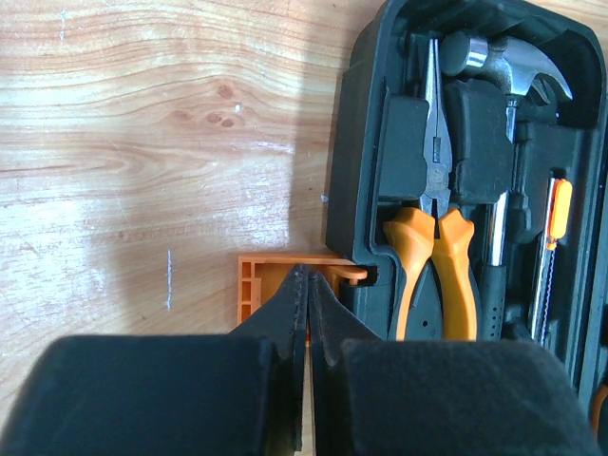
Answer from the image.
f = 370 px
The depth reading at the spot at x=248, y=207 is 15 centimetres.
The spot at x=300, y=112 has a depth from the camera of 15 centimetres.
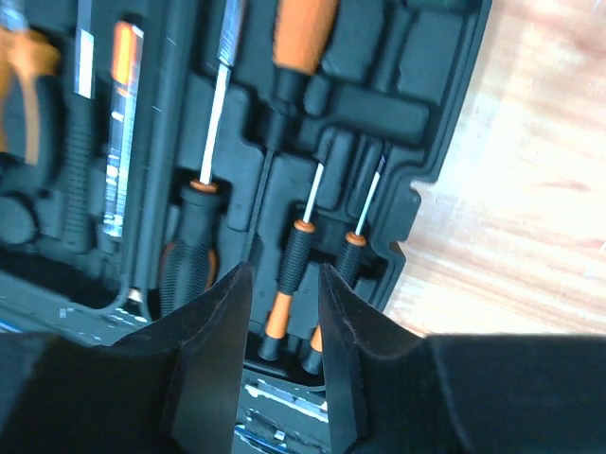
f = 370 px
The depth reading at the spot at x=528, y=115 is 19 centimetres.
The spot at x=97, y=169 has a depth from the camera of 22 centimetres.
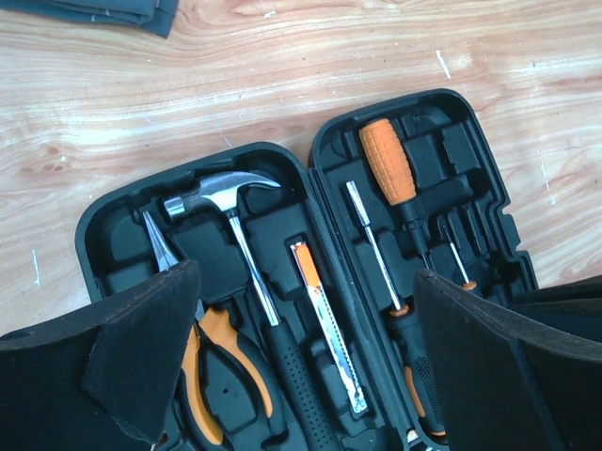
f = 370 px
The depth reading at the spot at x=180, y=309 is 13 centimetres.
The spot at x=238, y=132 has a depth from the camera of 26 centimetres.
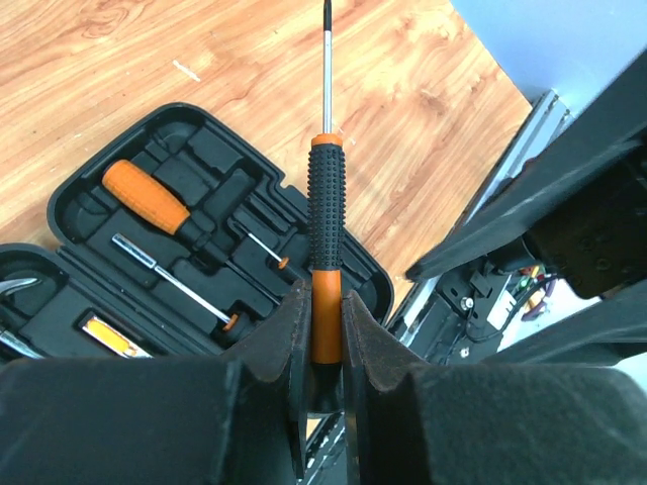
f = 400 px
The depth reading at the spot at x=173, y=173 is 30 centimetres.
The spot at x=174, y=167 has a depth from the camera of 30 centimetres.
